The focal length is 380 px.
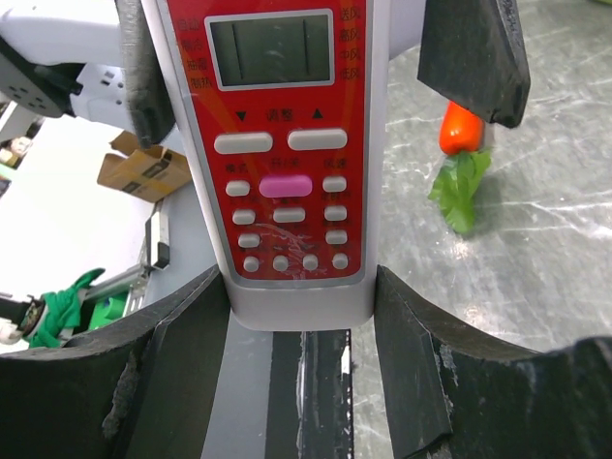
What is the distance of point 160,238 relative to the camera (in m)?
0.817

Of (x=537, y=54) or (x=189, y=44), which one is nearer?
(x=189, y=44)

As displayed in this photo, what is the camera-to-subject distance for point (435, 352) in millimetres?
70

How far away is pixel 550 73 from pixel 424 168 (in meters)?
0.173

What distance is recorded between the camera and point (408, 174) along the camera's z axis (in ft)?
1.611

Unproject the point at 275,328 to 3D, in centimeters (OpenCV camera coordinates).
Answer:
(-1.1, 3.6, 14.0)

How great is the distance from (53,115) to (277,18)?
41.4cm

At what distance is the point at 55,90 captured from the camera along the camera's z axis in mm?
375

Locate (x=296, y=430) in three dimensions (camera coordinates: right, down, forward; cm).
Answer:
(-1.0, 22.6, 42.8)

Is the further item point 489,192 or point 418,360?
point 489,192

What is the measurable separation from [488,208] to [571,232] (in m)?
0.082

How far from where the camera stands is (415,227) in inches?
17.69

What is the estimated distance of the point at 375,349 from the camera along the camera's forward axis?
0.415m

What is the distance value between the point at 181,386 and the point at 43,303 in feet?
3.479

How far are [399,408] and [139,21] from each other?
0.116 metres

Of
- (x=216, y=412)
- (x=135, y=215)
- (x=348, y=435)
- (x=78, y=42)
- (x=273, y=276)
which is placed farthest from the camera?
(x=135, y=215)

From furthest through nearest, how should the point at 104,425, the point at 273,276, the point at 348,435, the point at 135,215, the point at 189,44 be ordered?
the point at 135,215 > the point at 348,435 > the point at 273,276 > the point at 189,44 > the point at 104,425

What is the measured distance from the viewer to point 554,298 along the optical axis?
1.064ft

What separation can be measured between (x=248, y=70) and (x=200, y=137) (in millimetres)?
22

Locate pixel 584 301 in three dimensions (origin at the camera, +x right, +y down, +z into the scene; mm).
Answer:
(232, 60, 309)

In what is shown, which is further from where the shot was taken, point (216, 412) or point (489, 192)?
point (216, 412)

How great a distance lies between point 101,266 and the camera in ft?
3.352

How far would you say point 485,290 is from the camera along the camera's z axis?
0.365 metres
